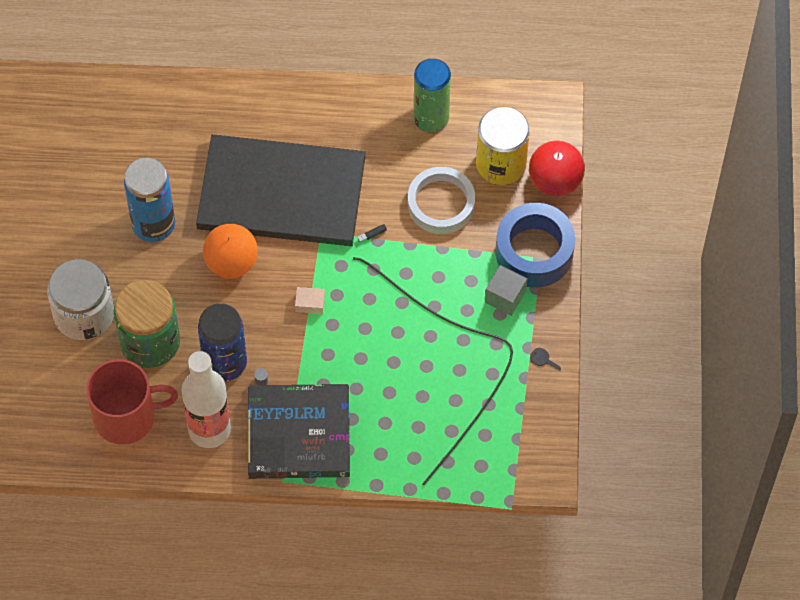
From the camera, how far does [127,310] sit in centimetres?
392.6

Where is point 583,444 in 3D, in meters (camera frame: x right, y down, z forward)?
(0.299, 0.235, 4.627)

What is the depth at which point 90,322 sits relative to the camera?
398.8cm

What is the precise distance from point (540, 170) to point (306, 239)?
352 millimetres

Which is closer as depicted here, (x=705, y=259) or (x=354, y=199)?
(x=354, y=199)

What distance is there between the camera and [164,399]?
4003 mm

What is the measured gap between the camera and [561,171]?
408.0 centimetres

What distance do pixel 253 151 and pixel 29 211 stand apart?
33.7 cm

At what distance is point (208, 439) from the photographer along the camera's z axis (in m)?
3.943

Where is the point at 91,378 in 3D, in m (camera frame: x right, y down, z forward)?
(-0.424, 0.108, 3.911)

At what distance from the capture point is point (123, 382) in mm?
3985

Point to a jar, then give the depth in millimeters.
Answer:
(146, 324), 3917 millimeters

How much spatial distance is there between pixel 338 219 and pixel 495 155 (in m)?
0.245

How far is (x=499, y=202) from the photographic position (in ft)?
13.574

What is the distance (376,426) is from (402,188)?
378 mm

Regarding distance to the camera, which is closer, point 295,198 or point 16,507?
point 295,198

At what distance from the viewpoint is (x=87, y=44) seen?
494.2 centimetres
